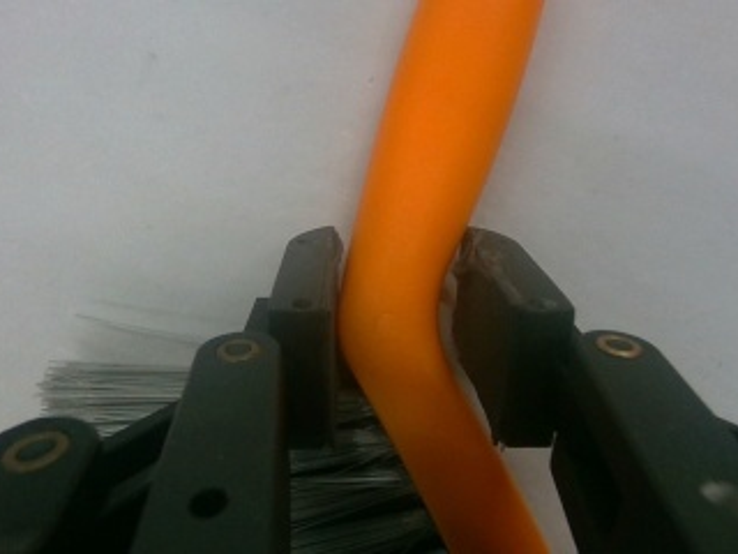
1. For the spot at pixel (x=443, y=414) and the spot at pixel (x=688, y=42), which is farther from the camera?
spot at pixel (x=688, y=42)
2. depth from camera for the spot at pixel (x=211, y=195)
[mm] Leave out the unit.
110
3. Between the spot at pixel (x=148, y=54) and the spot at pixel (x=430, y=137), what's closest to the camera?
spot at pixel (x=430, y=137)
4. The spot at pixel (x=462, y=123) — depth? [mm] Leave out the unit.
96
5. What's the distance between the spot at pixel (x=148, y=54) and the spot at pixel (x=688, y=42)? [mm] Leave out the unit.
123
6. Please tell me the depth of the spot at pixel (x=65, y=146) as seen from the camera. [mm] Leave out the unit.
110
